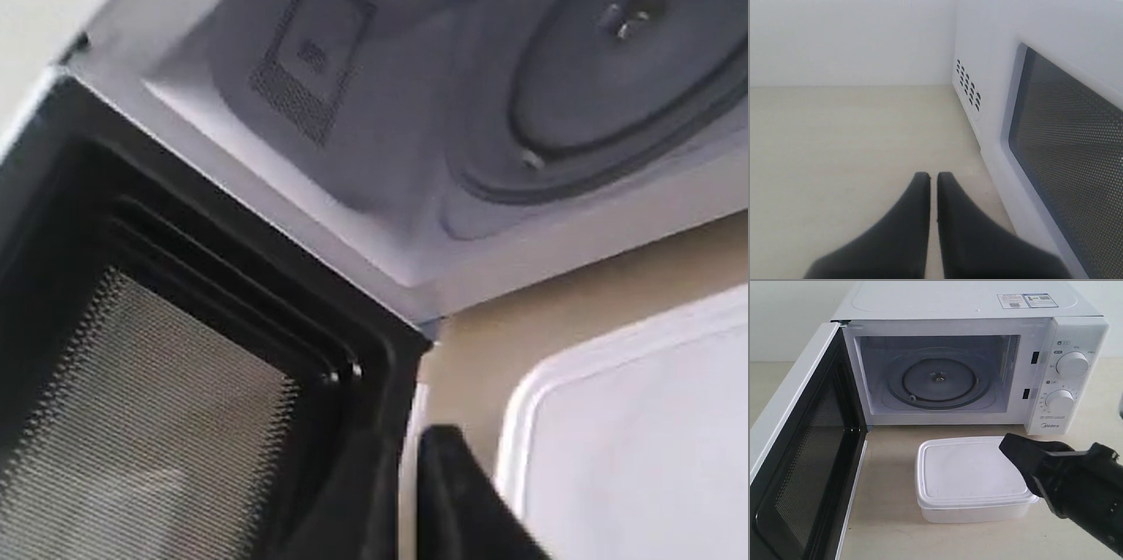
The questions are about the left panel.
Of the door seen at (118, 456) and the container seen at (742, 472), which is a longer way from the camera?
door

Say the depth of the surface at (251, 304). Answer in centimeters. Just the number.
41.1

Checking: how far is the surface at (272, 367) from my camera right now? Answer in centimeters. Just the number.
41.1

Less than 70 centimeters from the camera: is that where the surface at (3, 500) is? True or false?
True.

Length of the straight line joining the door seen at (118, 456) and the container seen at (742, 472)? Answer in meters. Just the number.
0.238

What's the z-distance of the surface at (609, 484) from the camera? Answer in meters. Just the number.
0.271

